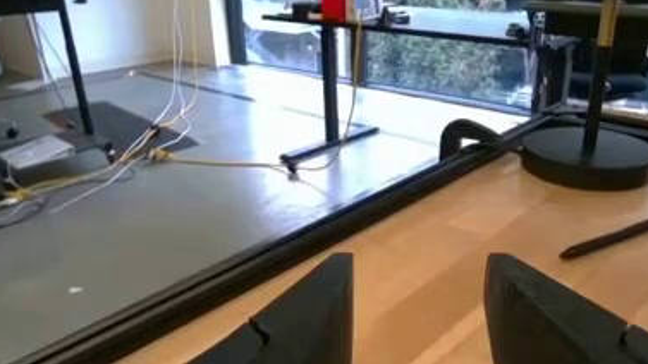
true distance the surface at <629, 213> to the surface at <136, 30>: 4.61 metres
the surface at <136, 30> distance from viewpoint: 4.59 metres
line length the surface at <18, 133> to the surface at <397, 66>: 2.41 metres
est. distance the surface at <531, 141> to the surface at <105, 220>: 2.13 metres
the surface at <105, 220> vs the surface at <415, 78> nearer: the surface at <105, 220>
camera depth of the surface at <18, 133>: 3.41 metres
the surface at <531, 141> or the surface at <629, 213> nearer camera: the surface at <629, 213>
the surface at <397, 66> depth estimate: 3.85 metres
